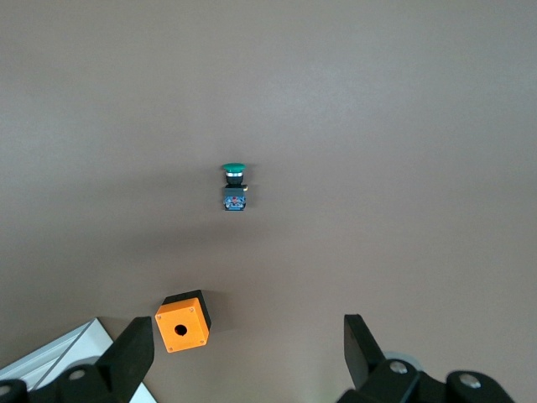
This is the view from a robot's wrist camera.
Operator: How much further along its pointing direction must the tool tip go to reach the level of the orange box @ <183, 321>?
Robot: 38.2 cm ahead.
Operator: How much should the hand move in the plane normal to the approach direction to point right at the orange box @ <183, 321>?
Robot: Move the gripper 13.7 cm to the left and 19.2 cm down.
